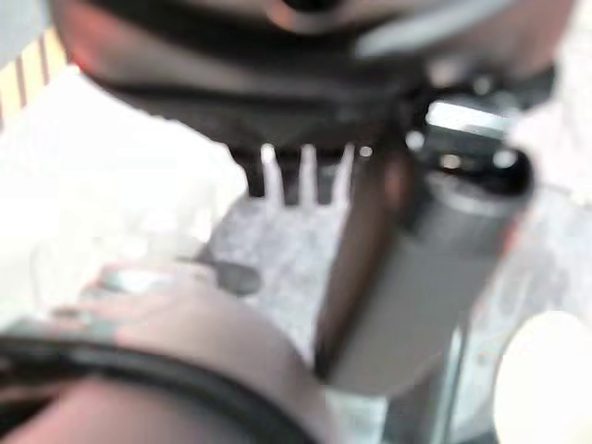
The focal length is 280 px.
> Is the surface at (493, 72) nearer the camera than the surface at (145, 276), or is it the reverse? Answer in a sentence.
In this photo, of the surface at (493, 72) and the surface at (145, 276), the one closer to the camera is the surface at (493, 72).
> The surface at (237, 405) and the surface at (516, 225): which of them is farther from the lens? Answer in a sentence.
Between the surface at (237, 405) and the surface at (516, 225), the greater distance from the camera belongs to the surface at (237, 405).
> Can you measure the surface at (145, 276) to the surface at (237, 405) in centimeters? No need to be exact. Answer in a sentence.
The actual distance between the surface at (145, 276) and the surface at (237, 405) is close to 9 cm.
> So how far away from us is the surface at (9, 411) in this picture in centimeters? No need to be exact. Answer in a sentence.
Looking through the camera, the surface at (9, 411) is about 8 cm away.
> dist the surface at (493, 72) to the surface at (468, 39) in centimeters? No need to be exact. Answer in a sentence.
The surface at (493, 72) and the surface at (468, 39) sit about 1 cm from each other.
